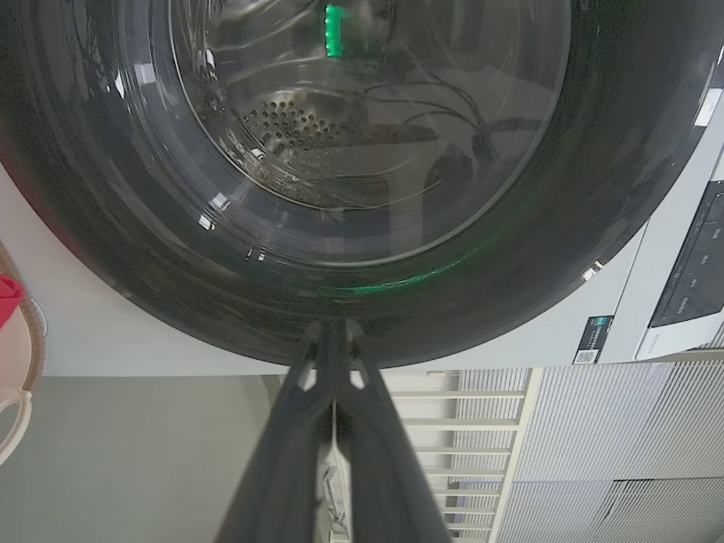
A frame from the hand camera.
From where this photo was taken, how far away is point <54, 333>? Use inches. 18.4
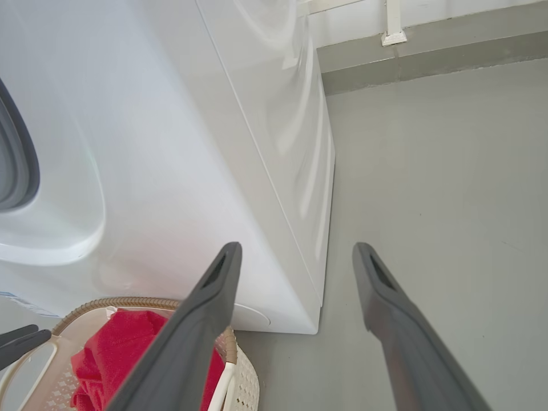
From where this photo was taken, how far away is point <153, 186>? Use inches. 8.6
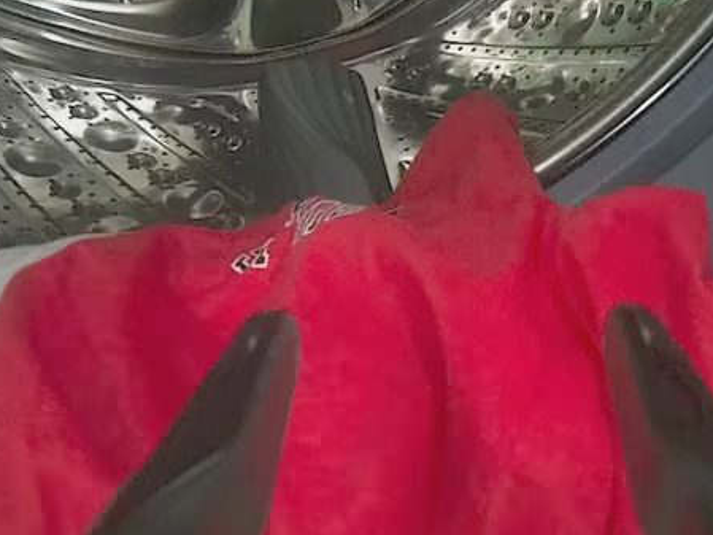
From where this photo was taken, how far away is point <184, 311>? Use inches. 8.7
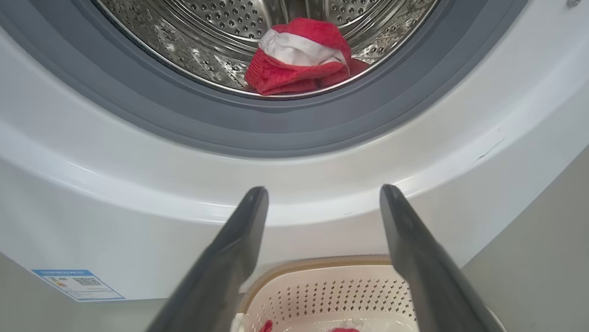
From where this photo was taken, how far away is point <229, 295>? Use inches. 2.9
